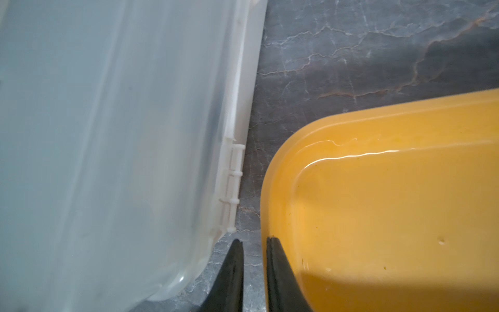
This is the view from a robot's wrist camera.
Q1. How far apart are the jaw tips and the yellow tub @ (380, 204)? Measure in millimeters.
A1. That's about 109 mm.

